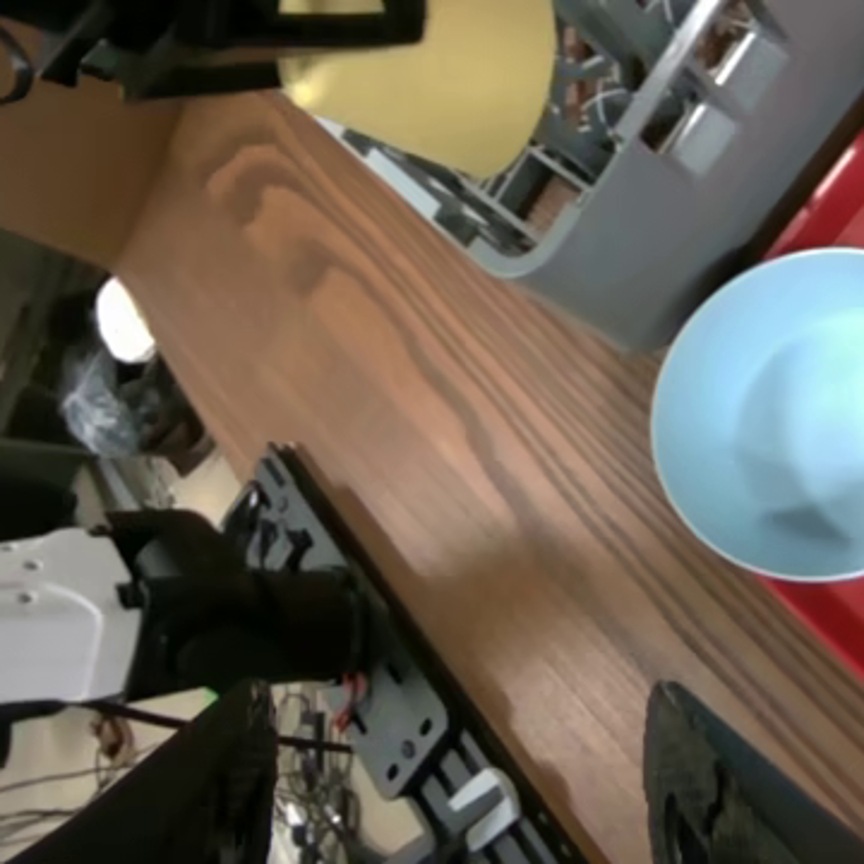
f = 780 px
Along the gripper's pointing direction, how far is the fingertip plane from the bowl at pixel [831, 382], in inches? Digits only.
8.7
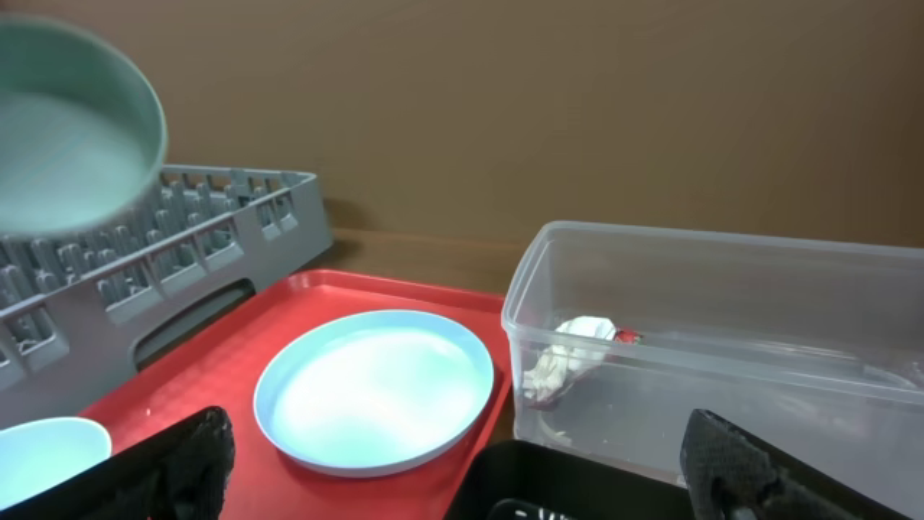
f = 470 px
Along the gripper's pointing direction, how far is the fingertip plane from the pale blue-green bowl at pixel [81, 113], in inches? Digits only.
9.6
